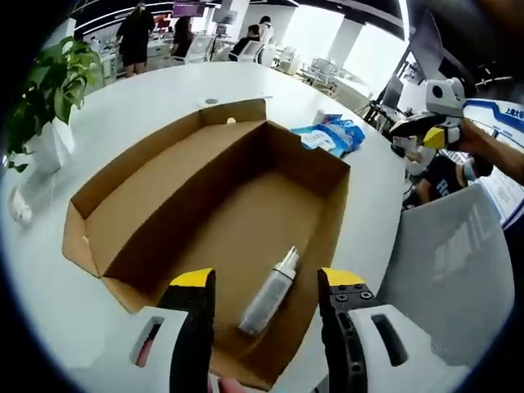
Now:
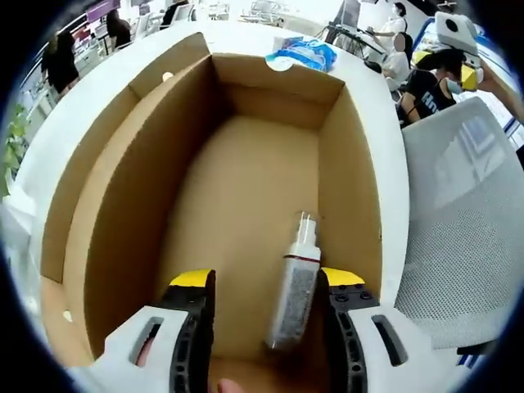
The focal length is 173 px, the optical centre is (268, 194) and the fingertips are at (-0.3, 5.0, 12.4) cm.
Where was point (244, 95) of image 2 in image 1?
[282, 156]
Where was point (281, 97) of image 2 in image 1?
[306, 166]
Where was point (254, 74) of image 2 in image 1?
[291, 146]
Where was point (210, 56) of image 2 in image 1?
[266, 122]
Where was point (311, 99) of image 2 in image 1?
[326, 173]
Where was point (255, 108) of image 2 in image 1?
[285, 169]
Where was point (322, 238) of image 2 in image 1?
[299, 266]
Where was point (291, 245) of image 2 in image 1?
[278, 263]
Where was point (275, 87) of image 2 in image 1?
[303, 158]
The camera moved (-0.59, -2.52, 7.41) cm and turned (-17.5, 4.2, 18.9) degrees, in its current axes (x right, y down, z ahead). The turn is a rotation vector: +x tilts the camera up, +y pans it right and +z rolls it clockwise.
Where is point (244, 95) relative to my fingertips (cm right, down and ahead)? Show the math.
Same point in image 1: (282, 156)
Lens distortion: too large to triangulate
Estimated depth ≈ 18.3 cm
Right of the camera ≈ -2.9 cm
Down from the camera ≈ -12.0 cm
From the fingertips = (right, down, depth) - fingertips = (-2.9, -12.0, 18.3) - (-0.3, 5.0, 12.4) = (-2.6, -17.0, 5.9) cm
Would the fingertips close on that exact spot? no
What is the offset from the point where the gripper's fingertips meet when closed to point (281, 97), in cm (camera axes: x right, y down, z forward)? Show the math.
Same point in image 1: (306, 166)
Lens distortion: too large to triangulate
Estimated depth ≈ 18.1 cm
Right of the camera ≈ 1.5 cm
Down from the camera ≈ -11.4 cm
From the fingertips = (right, down, depth) - fingertips = (1.5, -11.4, 18.1) - (-0.3, 5.0, 12.4) = (1.8, -16.4, 5.7) cm
Would the fingertips close on that exact spot? no
